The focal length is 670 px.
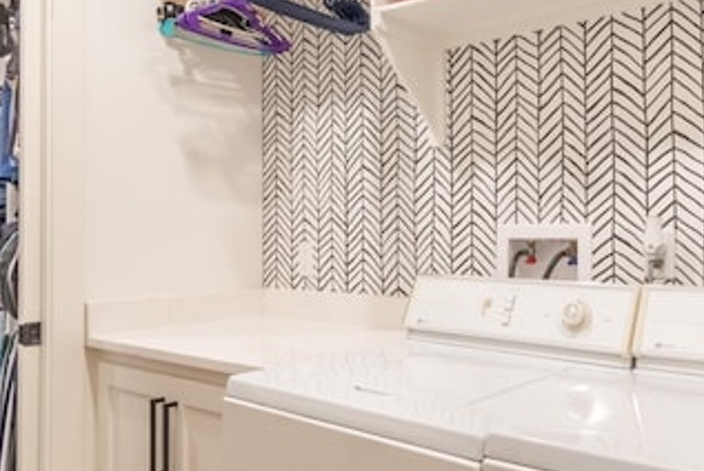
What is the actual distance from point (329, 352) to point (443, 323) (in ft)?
0.86

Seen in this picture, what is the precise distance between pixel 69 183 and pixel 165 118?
355 millimetres

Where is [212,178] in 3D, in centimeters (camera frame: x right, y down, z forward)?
(-43, -18, 226)

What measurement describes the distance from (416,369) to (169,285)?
43.7 inches

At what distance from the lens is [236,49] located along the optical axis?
2160 mm

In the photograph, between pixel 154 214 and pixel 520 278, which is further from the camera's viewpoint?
pixel 154 214

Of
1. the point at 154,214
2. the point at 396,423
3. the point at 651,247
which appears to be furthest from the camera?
the point at 154,214

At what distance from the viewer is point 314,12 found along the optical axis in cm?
189

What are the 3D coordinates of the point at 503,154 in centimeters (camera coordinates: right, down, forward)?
(39, -21, 169)

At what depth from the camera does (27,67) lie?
1.90 metres

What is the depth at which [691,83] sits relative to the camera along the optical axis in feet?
4.46

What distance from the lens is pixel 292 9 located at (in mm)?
1864

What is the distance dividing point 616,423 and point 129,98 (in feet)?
5.52

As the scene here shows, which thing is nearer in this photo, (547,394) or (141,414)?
(547,394)

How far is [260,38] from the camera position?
2114 mm

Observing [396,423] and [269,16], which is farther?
[269,16]

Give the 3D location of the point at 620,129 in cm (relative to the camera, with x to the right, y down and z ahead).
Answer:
(62, -24, 147)

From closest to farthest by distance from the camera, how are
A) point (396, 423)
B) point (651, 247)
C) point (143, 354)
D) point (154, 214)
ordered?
point (396, 423) < point (651, 247) < point (143, 354) < point (154, 214)

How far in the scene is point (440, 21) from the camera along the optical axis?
1662 millimetres

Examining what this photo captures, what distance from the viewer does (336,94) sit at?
214 cm

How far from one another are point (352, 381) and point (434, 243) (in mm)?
753

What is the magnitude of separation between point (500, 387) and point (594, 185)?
652 millimetres

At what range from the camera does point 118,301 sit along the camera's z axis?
201 centimetres
